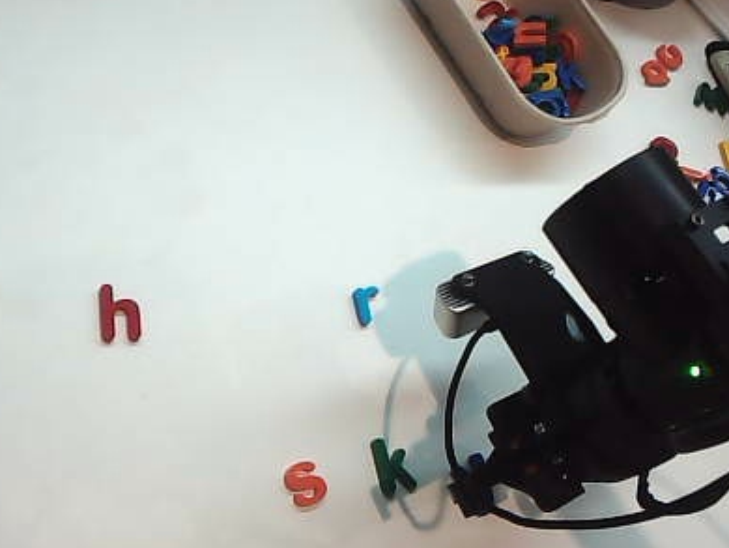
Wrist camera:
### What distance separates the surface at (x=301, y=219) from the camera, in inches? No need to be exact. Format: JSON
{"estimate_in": 21}

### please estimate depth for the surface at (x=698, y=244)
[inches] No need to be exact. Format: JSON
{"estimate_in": 13}

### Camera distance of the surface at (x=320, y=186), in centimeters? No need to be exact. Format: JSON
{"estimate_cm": 54}

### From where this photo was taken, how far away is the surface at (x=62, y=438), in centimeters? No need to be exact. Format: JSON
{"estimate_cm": 42}

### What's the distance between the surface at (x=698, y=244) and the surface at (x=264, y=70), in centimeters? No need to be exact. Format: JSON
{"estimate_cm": 33}

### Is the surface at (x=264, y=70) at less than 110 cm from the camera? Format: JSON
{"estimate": true}

